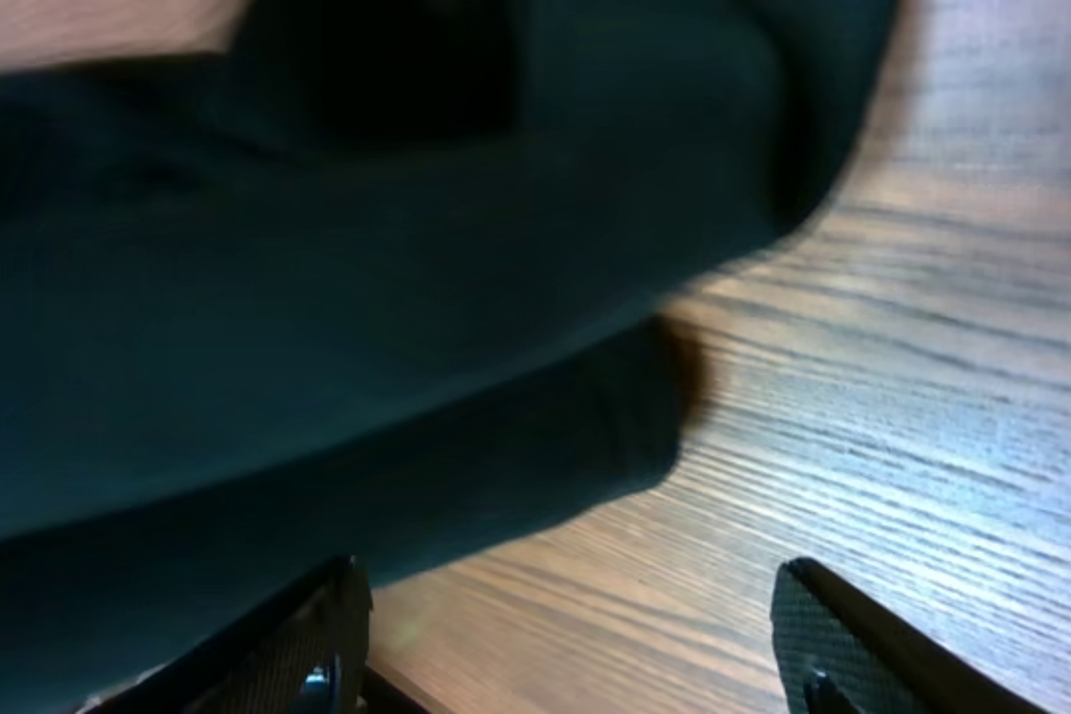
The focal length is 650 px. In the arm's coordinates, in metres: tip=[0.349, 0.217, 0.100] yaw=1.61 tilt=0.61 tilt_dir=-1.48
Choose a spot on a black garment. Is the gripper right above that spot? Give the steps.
Black garment: pixel (312, 244)
Going straight down, the gripper lands at: (803, 337)
Error right in the image ≈ -0.078 m
Error up in the image ≈ 0.035 m
Image right, in the arm's axes = (cos(yaw), sin(yaw)) = (cos(1.61), sin(1.61)) = (-0.039, 0.999)
Image up, in the arm's axes = (-sin(yaw), cos(yaw)) = (-0.999, -0.039)
Move = error right × image right + error up × image up = -0.078 × (-0.039, 0.999) + 0.035 × (-0.999, -0.039) = (-0.032, -0.079) m
Target = tip + move = (0.349, 0.217) + (-0.032, -0.079) = (0.317, 0.138) m
Distance to move = √((-0.032)² + (-0.079)²) = 0.085 m
Lined up (within 0.02 m)? 0.085 ≥ 0.02, so no
